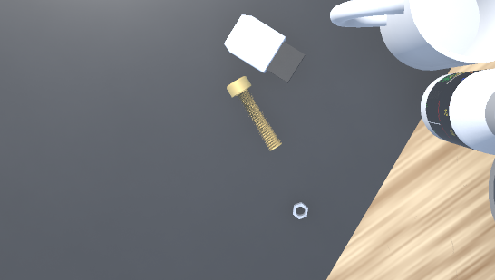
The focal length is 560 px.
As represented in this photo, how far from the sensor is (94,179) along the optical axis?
0.396 m

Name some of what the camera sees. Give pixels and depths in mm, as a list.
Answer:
- bolt (253, 109): 372 mm
- plug (263, 48): 365 mm
- bottle (490, 110): 268 mm
- mug (458, 2): 364 mm
- nut (303, 215): 383 mm

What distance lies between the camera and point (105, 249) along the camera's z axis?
0.400 m

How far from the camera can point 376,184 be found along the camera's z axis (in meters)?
0.382

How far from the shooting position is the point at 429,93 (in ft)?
1.180

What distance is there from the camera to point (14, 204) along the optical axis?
0.402 metres

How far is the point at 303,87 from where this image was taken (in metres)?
0.380

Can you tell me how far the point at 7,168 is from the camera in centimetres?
40.0

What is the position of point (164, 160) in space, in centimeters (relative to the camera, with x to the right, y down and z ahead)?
(-5.7, 1.4, 39.2)

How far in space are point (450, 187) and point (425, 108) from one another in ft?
0.194

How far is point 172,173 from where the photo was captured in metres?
0.392

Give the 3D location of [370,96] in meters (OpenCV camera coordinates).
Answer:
(0.083, -0.029, 0.378)
